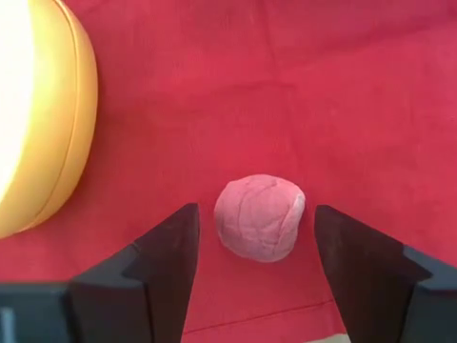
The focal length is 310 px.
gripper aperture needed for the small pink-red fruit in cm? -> 3 centimetres
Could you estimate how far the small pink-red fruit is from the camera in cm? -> 11 centimetres
